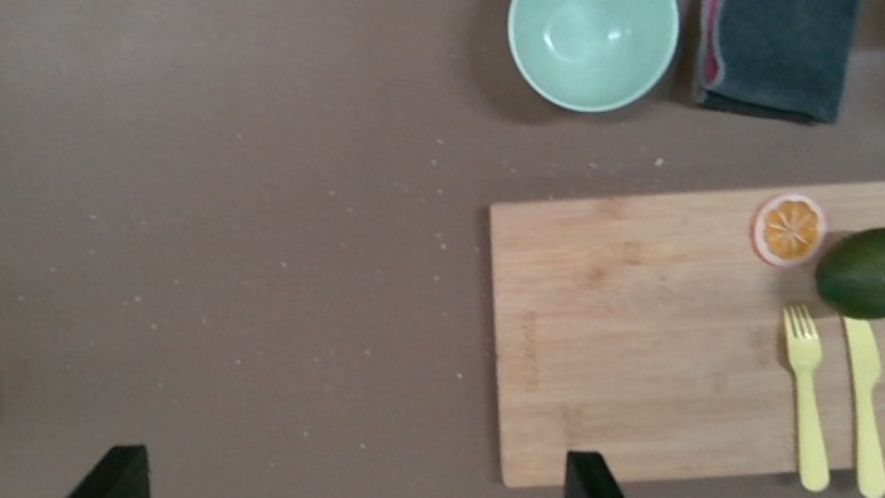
How wide is the orange slice seen at (x=790, y=226) where the fingers would close on it (cm)? Answer in a sentence.
The physical width of the orange slice seen at (x=790, y=226) comes out to 5.6 cm.

Give the depth of the avocado seen at (x=874, y=271) relative to the camera. Report lengths in cm. Answer in a sentence.
The estimated depth of the avocado seen at (x=874, y=271) from the camera is 50.2 cm.

